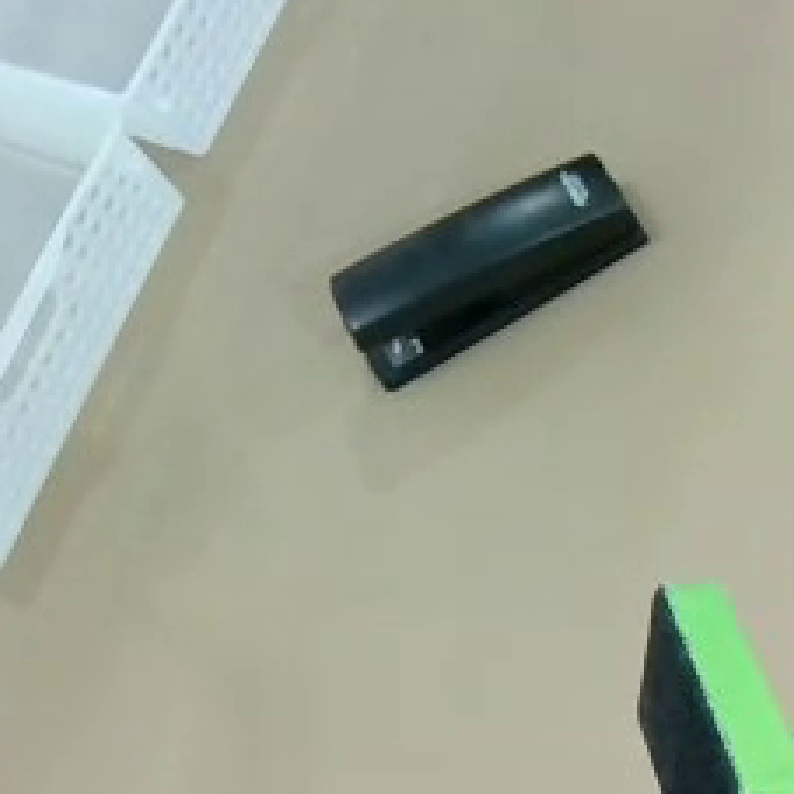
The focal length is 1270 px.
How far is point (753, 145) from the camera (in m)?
0.466
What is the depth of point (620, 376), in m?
0.459
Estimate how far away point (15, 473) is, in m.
0.543
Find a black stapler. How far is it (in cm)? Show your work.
Position in the image: (470, 274)
Edge pixels: (353, 338), (617, 186)
Apparent span = √((617 - 353)² + (338 - 186)²) = 305 px
Actual span ≈ 11.2 cm
Distance from the camera = focal length · actual span / apparent span = 1270 · 11.2 / 305 = 46.6 cm
